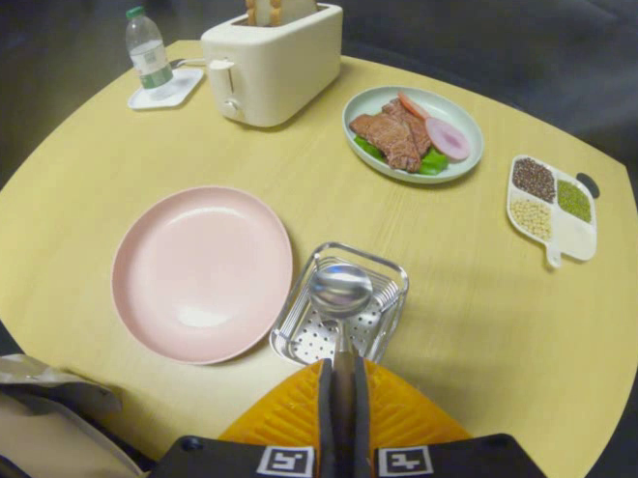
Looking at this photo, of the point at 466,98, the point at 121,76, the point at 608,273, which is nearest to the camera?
the point at 608,273

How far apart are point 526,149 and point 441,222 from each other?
0.807ft

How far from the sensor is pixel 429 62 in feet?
1.81

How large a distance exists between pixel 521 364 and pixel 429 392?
11.5 centimetres

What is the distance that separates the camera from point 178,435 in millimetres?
245

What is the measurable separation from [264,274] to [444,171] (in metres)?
0.27

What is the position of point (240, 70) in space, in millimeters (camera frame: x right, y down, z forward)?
(-102, -237, 329)

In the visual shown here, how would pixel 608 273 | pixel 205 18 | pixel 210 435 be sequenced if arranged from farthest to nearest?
pixel 205 18
pixel 608 273
pixel 210 435

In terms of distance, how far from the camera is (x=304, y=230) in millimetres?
357

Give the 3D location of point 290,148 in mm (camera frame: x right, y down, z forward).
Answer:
(-41, -142, 416)

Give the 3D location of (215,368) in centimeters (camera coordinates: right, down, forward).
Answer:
(-10.8, 14.9, 28.5)

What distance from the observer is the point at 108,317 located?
30.8cm

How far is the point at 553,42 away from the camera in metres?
0.35

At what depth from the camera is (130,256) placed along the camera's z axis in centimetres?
32.3

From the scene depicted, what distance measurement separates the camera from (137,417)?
0.25 m

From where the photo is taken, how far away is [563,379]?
0.26m

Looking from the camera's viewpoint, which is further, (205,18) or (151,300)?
(205,18)

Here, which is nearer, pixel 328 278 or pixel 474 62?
pixel 328 278

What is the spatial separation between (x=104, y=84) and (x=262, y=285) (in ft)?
3.39

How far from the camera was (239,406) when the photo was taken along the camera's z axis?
26.6 cm

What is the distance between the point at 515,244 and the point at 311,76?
1.272 ft

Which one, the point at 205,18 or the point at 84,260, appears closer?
the point at 84,260

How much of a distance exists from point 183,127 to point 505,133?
20.73 inches
